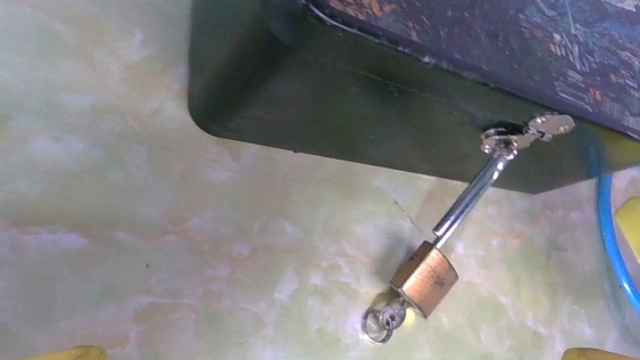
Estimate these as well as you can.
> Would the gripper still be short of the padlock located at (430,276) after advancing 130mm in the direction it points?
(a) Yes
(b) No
(b)
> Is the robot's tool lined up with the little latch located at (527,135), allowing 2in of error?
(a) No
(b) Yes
(a)
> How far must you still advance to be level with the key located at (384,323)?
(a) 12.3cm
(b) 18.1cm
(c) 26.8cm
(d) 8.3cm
(d)
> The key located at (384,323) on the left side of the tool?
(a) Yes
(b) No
(b)
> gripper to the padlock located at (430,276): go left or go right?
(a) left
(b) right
(b)
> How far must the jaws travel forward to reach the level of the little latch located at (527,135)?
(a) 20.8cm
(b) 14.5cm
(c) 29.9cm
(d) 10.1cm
(d)
